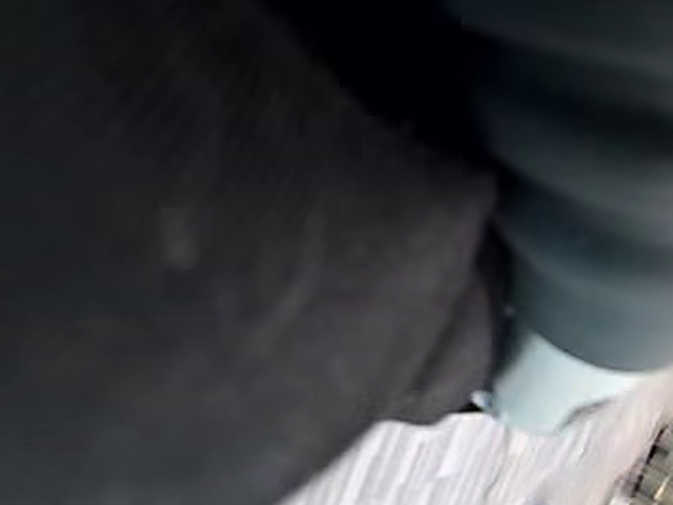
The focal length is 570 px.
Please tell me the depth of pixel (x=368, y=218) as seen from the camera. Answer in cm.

8.9 centimetres

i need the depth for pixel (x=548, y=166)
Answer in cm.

7.6 centimetres

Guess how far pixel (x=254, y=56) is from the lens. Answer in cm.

6.3 centimetres

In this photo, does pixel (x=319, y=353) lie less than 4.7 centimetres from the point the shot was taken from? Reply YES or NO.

NO

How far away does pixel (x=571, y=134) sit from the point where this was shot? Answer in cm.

7.2 centimetres

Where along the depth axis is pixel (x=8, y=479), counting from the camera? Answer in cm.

7.3 centimetres

